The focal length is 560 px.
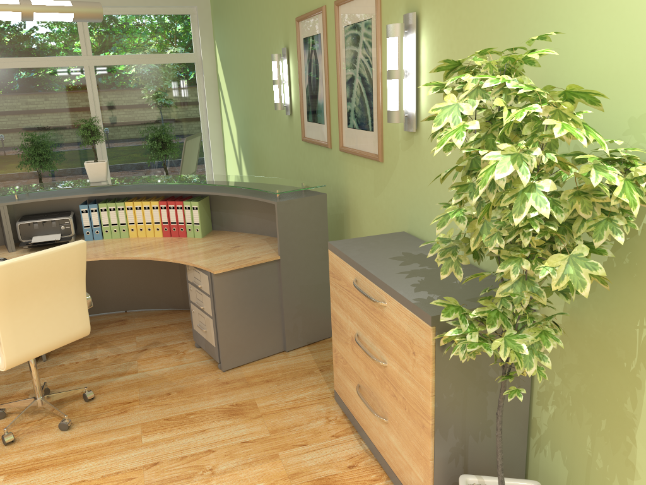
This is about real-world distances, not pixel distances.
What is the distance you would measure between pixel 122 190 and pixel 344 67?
6.37 ft

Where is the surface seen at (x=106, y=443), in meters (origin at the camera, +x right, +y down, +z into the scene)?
(-1.16, 1.08, 3.00)

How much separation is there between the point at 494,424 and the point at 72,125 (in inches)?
312

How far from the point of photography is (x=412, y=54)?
111 inches

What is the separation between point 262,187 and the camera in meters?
3.84

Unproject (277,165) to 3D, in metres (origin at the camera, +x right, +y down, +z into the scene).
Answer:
(-0.47, -0.80, 5.82)

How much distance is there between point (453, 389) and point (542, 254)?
76 cm

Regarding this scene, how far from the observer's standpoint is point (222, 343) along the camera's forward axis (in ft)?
11.9

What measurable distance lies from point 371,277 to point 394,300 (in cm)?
23

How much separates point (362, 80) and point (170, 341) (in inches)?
92.0

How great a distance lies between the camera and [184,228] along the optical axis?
14.1ft

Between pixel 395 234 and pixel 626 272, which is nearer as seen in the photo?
pixel 626 272

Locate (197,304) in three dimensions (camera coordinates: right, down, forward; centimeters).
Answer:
(-85, 42, 378)

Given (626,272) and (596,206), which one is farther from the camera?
(626,272)

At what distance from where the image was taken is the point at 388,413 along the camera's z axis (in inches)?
100

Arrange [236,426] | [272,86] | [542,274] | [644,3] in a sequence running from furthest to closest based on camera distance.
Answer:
[272,86] > [236,426] > [644,3] > [542,274]

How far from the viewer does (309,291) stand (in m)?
3.92

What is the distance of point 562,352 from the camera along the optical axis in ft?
6.89

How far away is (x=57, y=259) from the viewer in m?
2.90

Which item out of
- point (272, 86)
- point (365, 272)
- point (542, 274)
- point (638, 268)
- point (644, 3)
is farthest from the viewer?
point (272, 86)

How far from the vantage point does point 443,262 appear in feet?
6.15

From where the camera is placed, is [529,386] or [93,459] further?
[93,459]

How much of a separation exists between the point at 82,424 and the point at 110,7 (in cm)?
684
